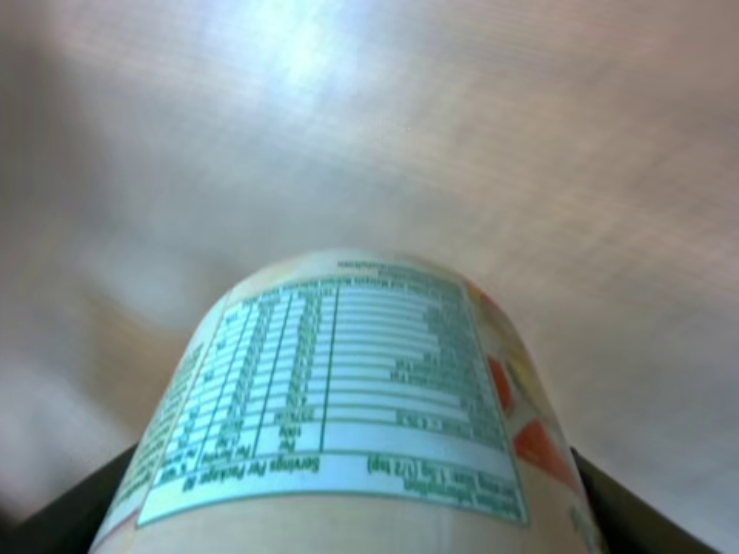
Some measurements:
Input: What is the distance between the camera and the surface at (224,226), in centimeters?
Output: The surface at (224,226) sits about 25 centimeters away.
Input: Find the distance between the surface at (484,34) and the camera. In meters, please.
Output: Its depth is about 0.19 meters.
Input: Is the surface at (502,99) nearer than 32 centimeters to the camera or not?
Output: Yep
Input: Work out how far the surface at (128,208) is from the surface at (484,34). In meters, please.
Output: Close to 0.20 meters.
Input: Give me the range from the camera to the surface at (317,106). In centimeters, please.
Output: Depth: 22 centimeters.
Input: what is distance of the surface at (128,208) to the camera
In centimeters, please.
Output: The surface at (128,208) sits about 26 centimeters away.
